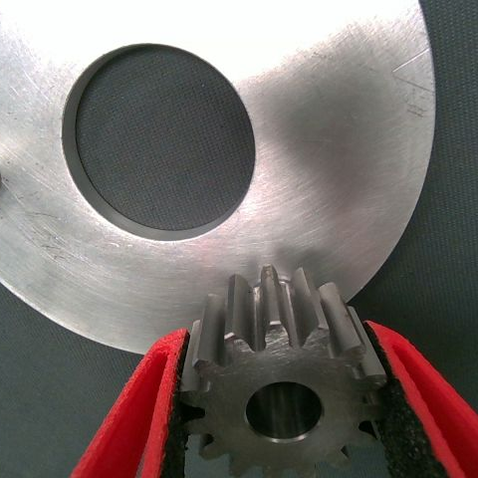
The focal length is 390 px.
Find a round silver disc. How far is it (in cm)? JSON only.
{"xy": [332, 77], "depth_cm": 8.8}
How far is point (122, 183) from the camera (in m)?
0.11
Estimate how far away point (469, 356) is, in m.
0.13
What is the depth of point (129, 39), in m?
0.09
